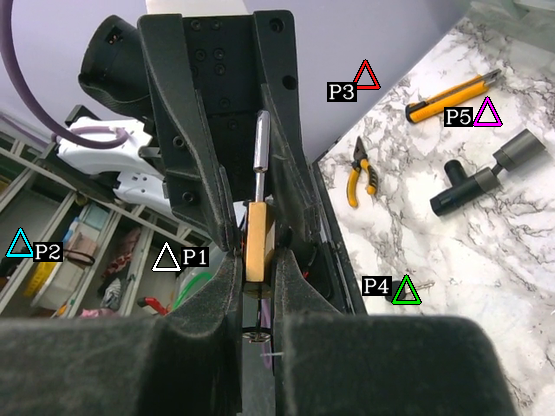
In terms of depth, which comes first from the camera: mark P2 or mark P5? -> Mark P5 is the nearer one.
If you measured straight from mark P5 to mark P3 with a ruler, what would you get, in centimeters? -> Estimated: 30.3 centimeters.
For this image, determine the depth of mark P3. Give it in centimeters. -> It's about 68.9 centimeters away.
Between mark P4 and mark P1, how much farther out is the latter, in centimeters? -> By about 263.7 centimeters.
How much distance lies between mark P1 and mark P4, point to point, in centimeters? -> Roughly 290.2 centimeters.
